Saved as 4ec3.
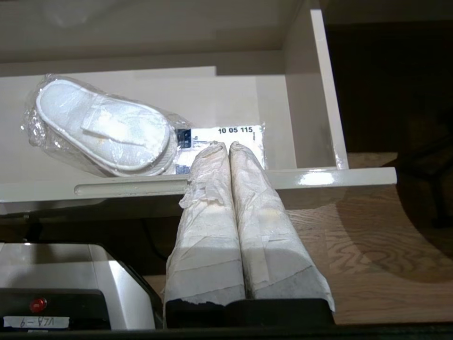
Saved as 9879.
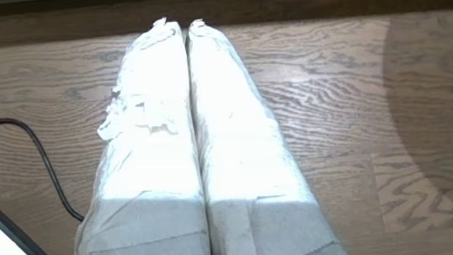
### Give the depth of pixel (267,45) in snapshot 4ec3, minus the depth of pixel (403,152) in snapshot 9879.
-39.5 cm

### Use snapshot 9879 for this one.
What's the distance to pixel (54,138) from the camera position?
91.1 cm

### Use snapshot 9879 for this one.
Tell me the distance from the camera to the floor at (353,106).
98.6 cm

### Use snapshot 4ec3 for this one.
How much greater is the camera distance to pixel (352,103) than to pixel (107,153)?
58.2 cm

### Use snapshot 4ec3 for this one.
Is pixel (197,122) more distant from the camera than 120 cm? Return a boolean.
False

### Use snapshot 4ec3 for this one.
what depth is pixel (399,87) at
109.0 cm

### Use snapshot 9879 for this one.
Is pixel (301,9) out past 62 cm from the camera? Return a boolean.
True

